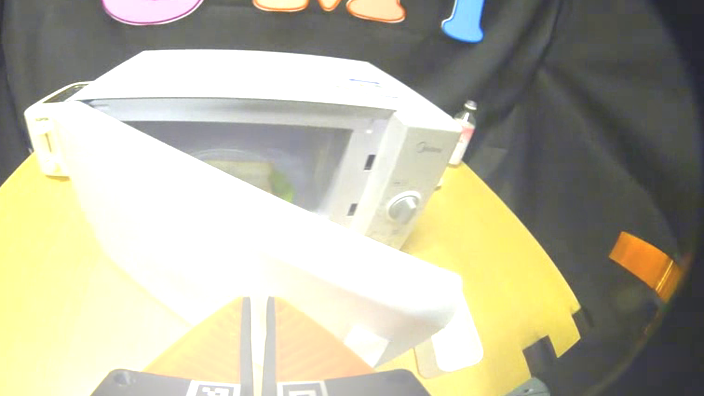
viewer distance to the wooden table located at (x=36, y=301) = 0.189 m
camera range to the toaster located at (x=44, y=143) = 0.305 m
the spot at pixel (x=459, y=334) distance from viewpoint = 0.326 m
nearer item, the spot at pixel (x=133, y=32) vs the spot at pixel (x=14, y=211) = The spot at pixel (x=14, y=211)
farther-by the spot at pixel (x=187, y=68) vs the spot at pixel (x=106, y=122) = 0.112 m
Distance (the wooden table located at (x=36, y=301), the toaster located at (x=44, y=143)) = 0.340 m
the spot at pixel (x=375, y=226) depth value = 0.361 m
